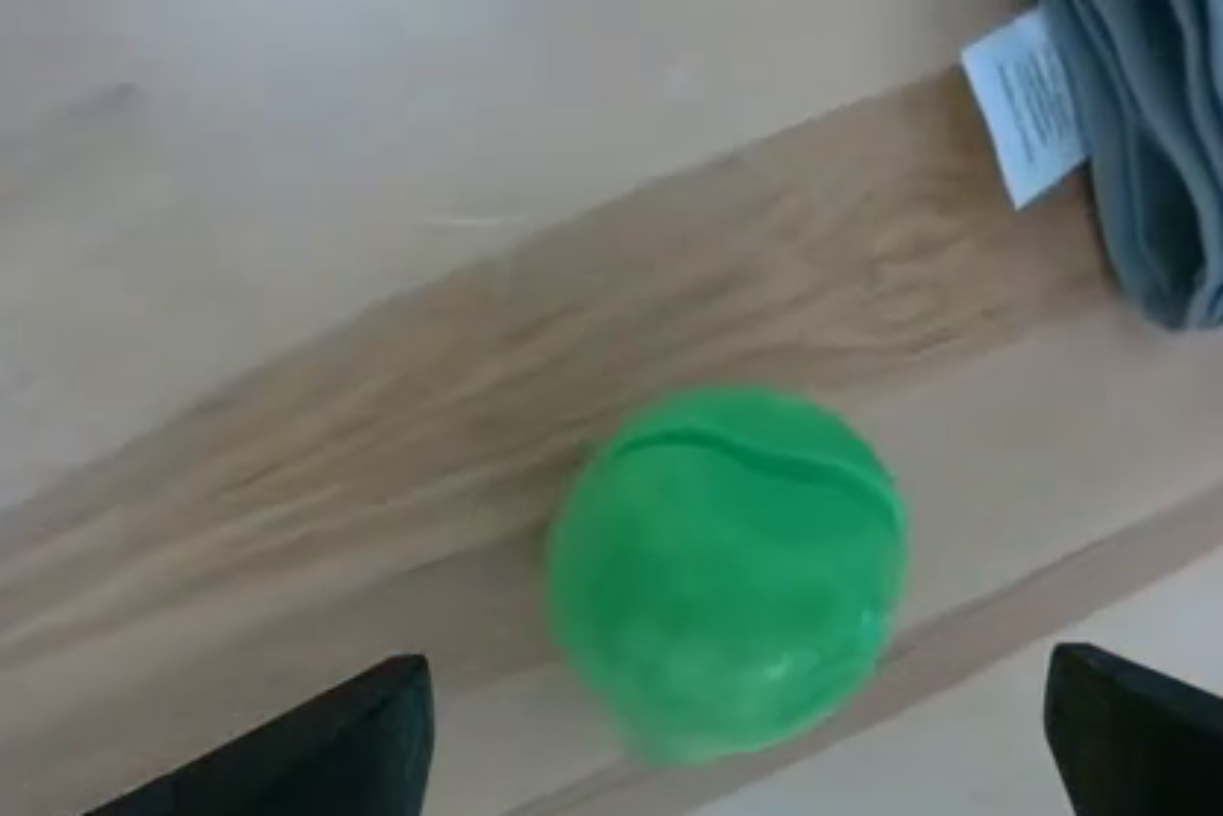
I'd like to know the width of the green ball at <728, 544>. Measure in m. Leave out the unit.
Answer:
0.047
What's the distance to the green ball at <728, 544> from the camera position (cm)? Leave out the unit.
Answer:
11.7
